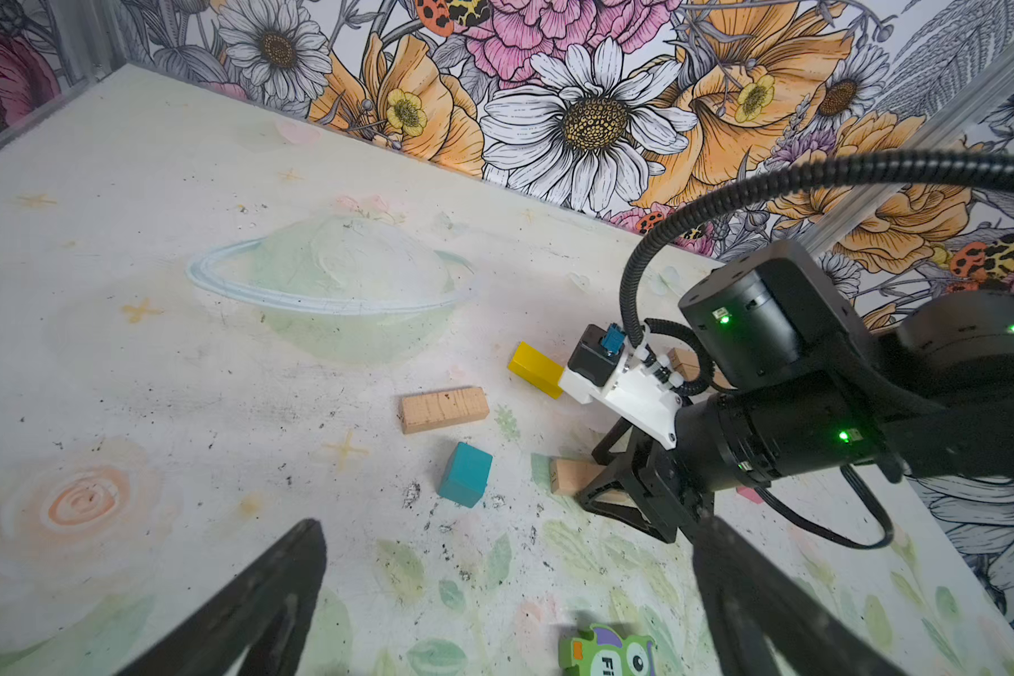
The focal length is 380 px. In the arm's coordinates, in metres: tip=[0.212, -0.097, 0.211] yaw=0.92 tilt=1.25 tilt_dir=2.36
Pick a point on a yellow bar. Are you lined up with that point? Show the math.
Yellow bar: pixel (535, 369)
Where the gripper would land if lowered vertically: (380, 645)
Error right in the picture ~ 0.105 m
Error up in the picture ~ 0.211 m
Picture right, in the arm's axes = (cos(yaw), sin(yaw)) = (cos(0.92), sin(0.92)) = (0.606, 0.796)
Picture up, in the arm's axes = (-sin(yaw), cos(yaw)) = (-0.796, 0.606)
Move = error right * picture right + error up * picture up = 0.105 * (0.606, 0.796) + 0.211 * (-0.796, 0.606) = (-0.104, 0.211) m
Goal = tip + move = (0.212, -0.097) + (-0.104, 0.211) = (0.108, 0.114) m
Distance to move = sqrt((-0.104)**2 + 0.211**2) = 0.235 m
Lined up (within 0.02 m)? 0.235 >= 0.02, so no
